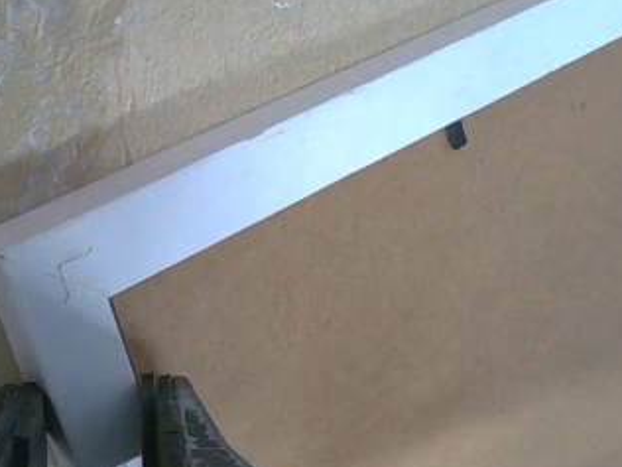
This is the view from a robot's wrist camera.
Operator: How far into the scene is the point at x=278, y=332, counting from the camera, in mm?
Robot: 168 mm
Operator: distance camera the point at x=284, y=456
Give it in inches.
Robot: 6.8 in
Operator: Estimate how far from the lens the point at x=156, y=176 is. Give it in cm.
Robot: 14.2 cm
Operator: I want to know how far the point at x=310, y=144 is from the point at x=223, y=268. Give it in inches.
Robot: 1.1 in
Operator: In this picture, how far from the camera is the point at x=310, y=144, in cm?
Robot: 16.0 cm
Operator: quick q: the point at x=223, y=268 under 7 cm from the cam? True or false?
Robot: False
